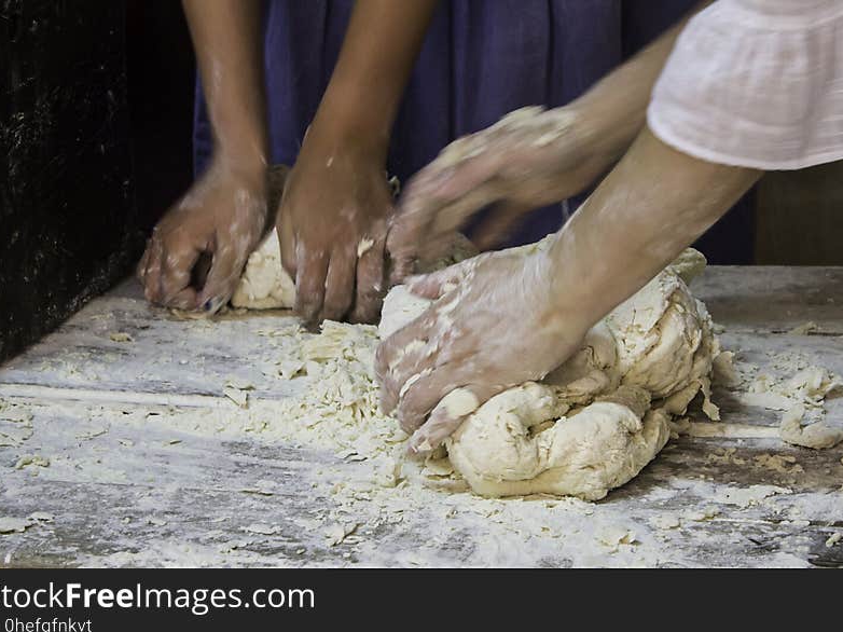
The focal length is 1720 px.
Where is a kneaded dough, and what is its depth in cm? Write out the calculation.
Position in the image: (590, 397)
Endpoints: (454, 468), (709, 332)
Span in the image = √((709 − 454)² + (468 − 332)²) = 289 px
True span ≈ 22.0 cm
Depth = focal length × true span / span in the image = 1720 × 22.0 / 289 = 130.9 cm
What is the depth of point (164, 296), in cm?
162.1
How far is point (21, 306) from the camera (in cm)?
151.2
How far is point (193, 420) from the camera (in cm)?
138.0
